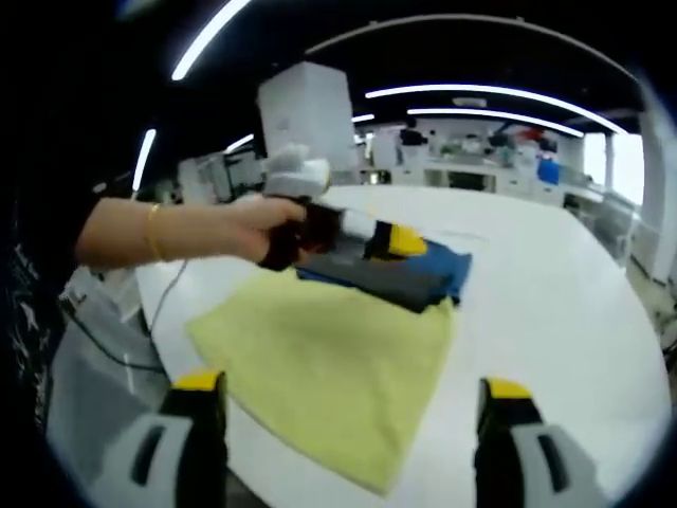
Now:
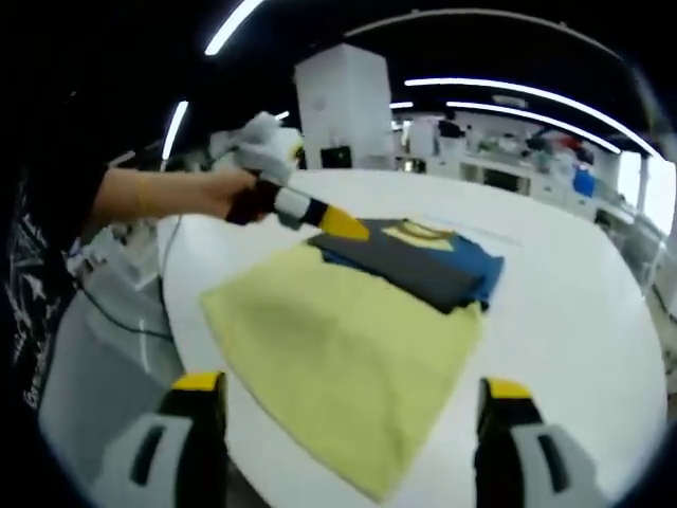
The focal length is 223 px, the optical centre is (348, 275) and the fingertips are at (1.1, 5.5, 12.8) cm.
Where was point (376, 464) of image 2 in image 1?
[373, 460]
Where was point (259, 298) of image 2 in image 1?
[244, 321]
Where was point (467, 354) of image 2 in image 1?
[444, 349]
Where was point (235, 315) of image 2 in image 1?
[223, 341]
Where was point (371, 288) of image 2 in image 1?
[347, 298]
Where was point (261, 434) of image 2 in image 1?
[260, 446]
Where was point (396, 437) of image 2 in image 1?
[390, 434]
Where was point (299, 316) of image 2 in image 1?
[283, 333]
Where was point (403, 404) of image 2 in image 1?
[393, 404]
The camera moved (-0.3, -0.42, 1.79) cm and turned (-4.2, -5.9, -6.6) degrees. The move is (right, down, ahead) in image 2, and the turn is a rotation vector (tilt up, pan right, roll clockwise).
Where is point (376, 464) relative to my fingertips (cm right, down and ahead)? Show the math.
Same point in image 1: (373, 460)
Lens distortion: too large to triangulate
Depth by eye ≈ 12.3 cm
Right of the camera ≈ 2.1 cm
Down from the camera ≈ 14.3 cm
Offset = (right, down, depth) - fingertips = (2.1, 14.3, 12.3) - (1.1, 5.5, 12.8) = (1.0, 8.8, -0.5) cm
Between the fingers? no
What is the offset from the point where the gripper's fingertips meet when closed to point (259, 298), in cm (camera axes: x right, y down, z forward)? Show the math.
Same point in image 1: (244, 321)
Lens distortion: small
With the camera's turn undone = (244, 321) rotated by (4.2, 5.9, 6.6) degrees = (268, 292)
Parallax in x = 268 - 259 = 9 px, too small to triangulate
Depth by eye ≈ 30.8 cm
Right of the camera ≈ -13.0 cm
Down from the camera ≈ 3.4 cm
Offset = (right, down, depth) - fingertips = (-13.0, 3.4, 30.8) - (1.1, 5.5, 12.8) = (-14.1, -2.1, 18.0) cm
Between the fingers? no
